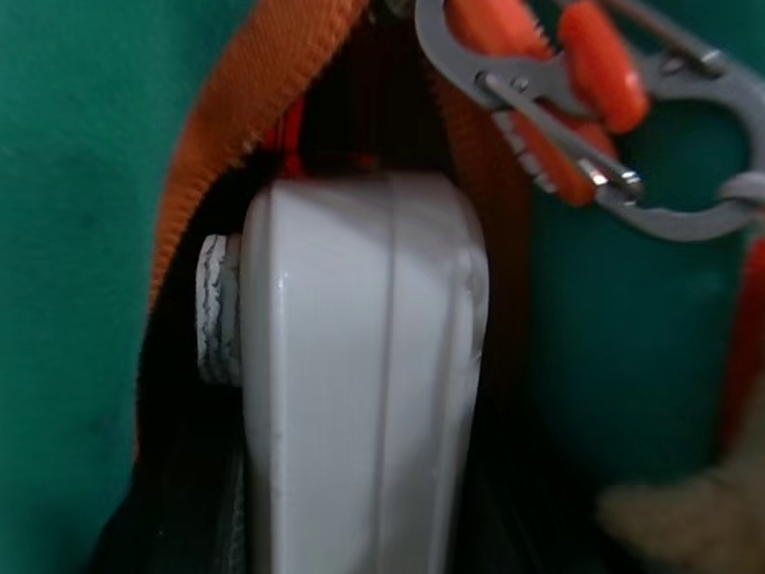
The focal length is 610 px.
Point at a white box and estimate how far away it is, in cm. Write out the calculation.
Position in the image: (364, 456)
Endpoints: (248, 452), (465, 452)
Size in the image = 465 - 248 = 217 px
Physical size ≈ 2.5 cm
Distance from the camera = focal length · physical size / size in the image = 610 · 2.5 / 217 = 7.0 cm
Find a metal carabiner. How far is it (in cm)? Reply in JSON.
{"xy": [540, 120], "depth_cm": 6.1}
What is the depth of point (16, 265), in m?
0.062
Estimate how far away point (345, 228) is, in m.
0.064
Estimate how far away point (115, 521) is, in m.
0.064
